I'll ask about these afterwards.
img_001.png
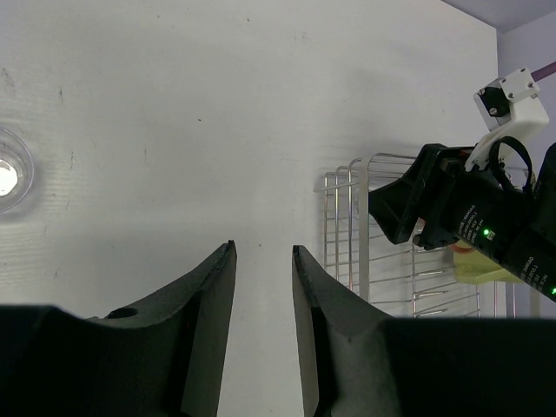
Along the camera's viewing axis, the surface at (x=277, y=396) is 419 millimetres out.
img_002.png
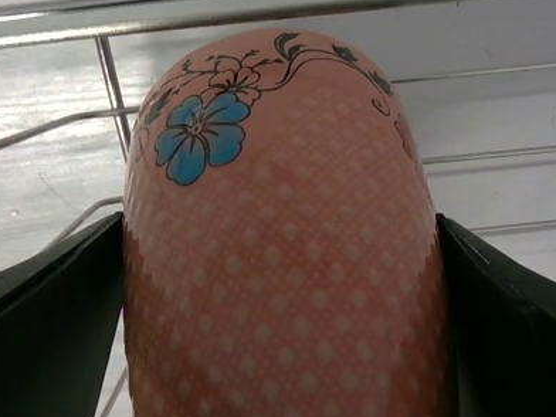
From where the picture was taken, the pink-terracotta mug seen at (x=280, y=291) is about 92 millimetres away.
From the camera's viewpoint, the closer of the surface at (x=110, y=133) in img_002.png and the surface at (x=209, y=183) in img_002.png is the surface at (x=209, y=183) in img_002.png.
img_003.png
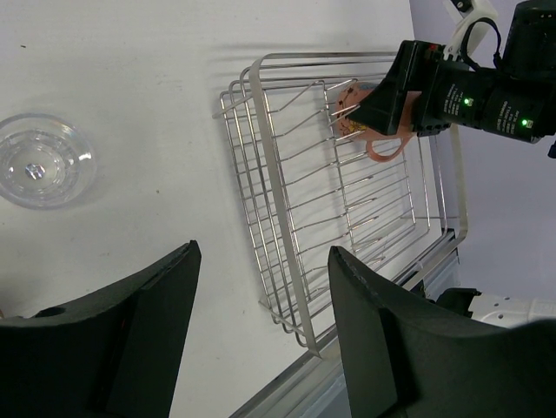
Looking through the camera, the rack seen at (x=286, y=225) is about 324 millimetres away.
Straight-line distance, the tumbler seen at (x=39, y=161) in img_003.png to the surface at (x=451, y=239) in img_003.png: 813 millimetres.
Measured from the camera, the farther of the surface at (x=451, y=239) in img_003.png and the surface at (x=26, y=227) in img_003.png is the surface at (x=451, y=239) in img_003.png.
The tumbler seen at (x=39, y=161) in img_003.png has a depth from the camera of 279 millimetres.
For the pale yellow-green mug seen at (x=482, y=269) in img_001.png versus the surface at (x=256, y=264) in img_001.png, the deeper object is the pale yellow-green mug seen at (x=482, y=269) in img_001.png.
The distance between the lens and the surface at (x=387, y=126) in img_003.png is 393 millimetres.
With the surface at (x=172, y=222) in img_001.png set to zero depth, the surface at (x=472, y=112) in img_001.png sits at 311 millimetres.
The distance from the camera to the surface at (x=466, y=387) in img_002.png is 118 millimetres.
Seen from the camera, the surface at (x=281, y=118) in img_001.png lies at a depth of 429 millimetres.
